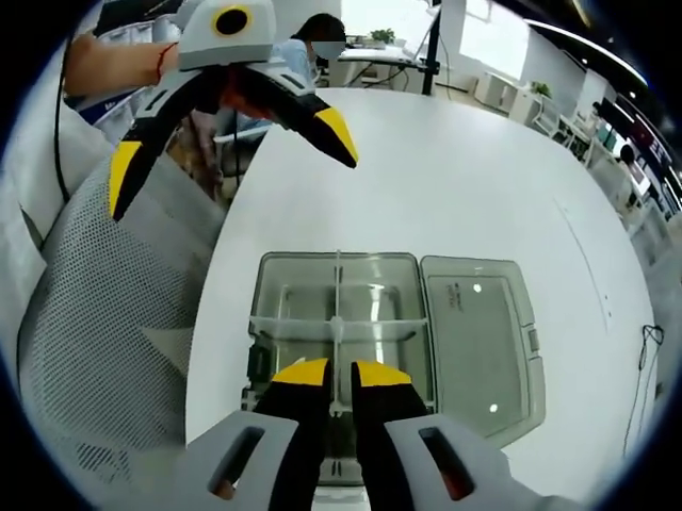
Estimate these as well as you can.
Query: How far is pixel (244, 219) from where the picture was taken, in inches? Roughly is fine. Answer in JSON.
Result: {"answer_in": 10}
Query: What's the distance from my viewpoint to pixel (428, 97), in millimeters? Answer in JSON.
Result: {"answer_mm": 520}
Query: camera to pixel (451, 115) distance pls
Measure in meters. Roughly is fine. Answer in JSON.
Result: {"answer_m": 0.44}
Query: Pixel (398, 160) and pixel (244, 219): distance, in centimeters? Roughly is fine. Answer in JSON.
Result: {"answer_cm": 23}
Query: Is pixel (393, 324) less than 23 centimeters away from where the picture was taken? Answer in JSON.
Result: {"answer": true}
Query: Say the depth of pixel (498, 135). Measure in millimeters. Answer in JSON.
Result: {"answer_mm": 410}
